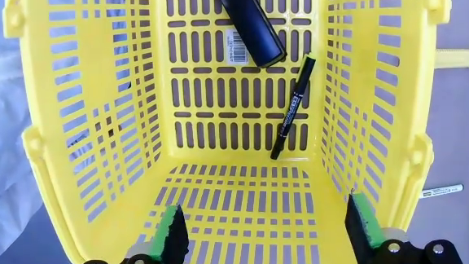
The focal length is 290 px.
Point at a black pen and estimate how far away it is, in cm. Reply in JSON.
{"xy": [304, 72], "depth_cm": 30.7}
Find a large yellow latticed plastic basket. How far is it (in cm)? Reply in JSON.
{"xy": [149, 123], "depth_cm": 31.9}
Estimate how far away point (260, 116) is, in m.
0.340
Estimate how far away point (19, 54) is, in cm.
28.9
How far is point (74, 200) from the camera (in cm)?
20.3
